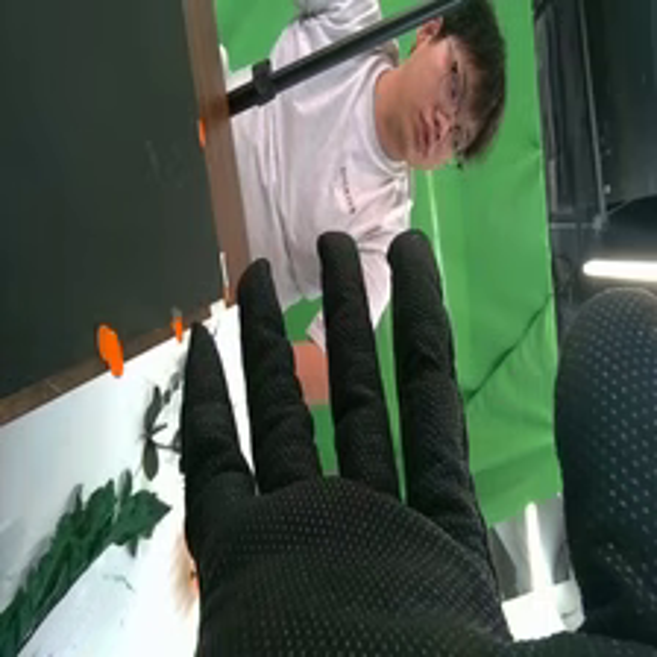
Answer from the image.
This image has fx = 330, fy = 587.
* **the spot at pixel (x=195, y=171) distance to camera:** 36.0 cm
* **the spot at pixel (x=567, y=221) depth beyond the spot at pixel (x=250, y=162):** 174.1 cm
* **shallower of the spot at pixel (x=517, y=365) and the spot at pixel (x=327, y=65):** The spot at pixel (x=327, y=65)
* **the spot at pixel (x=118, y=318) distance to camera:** 21.8 cm
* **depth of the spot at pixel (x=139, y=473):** 21.9 cm
